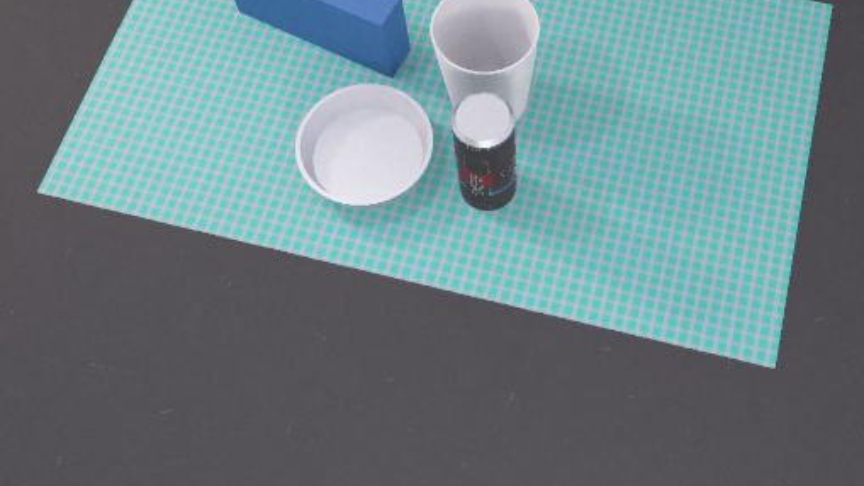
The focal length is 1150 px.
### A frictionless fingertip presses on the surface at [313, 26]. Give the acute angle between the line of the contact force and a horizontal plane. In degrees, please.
0

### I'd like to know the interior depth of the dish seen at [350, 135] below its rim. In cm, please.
2.6

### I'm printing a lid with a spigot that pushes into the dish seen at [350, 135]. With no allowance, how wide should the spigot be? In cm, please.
11.8

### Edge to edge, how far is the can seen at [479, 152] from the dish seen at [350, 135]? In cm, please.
2.8

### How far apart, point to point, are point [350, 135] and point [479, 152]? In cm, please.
19.1

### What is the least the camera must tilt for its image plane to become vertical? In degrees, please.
66

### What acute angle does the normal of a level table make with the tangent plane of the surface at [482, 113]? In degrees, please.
90

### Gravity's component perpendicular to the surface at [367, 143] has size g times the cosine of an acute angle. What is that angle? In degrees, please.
0

